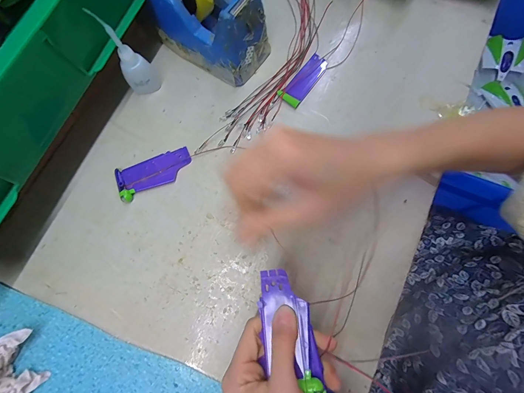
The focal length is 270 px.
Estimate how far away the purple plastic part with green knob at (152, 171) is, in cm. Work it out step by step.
Endpoints: (116, 185), (191, 160)
True span ≈ 9.4 cm
Apparent span = √((191 − 116)² + (185 − 160)²) = 79 px
Distance = focal length × true span ÷ apparent span = 270 × 9.4 ÷ 79 = 32.1 cm
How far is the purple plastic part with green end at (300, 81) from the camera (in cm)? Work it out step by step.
Endpoints: (324, 59), (286, 102)
True span ≈ 7.5 cm
Apparent span = √((324 − 286)² + (102 − 59)²) = 57 px
Distance = focal length × true span ÷ apparent span = 270 × 7.5 ÷ 57 = 35.5 cm
